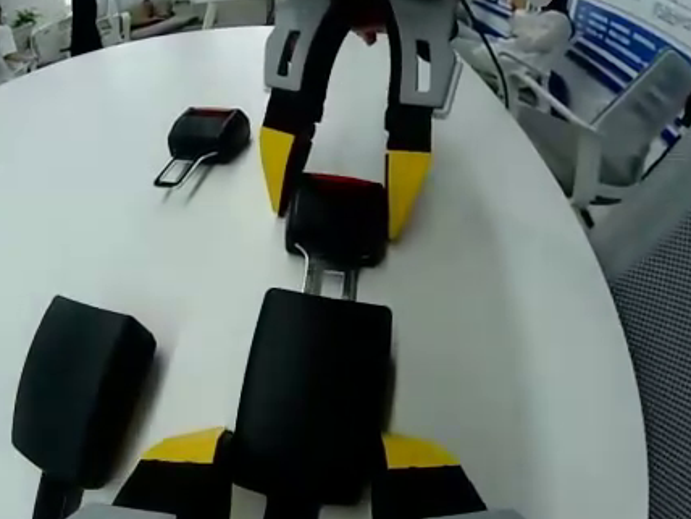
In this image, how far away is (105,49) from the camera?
498 mm

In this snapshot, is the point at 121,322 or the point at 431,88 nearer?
the point at 121,322

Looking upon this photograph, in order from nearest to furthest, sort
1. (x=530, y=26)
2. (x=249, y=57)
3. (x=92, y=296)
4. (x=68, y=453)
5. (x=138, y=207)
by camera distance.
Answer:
(x=68, y=453)
(x=92, y=296)
(x=138, y=207)
(x=249, y=57)
(x=530, y=26)

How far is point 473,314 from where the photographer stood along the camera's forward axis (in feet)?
0.544

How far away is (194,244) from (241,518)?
0.138m

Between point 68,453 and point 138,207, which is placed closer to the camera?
point 68,453

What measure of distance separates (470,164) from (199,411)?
0.826ft

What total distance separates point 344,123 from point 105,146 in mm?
211

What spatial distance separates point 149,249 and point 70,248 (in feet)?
0.198

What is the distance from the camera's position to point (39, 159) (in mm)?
225

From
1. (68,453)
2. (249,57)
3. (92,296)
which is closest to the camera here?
(68,453)

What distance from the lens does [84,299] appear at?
14.2cm

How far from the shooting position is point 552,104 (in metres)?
0.686

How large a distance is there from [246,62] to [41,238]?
33.0 centimetres

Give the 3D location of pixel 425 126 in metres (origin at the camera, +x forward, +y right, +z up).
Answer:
(0.156, 0.040, 0.064)

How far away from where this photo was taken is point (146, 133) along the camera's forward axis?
0.816ft

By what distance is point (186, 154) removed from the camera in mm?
214

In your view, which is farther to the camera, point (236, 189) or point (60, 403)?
point (236, 189)

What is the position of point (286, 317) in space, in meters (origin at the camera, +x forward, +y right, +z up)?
(0.120, -0.021, -0.021)

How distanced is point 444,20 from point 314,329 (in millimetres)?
154

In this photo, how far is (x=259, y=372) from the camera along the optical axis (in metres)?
0.108

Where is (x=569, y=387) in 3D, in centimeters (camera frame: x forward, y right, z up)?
(14.3, 12.0, -6.3)

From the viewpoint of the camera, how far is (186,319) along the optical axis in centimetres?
14.5
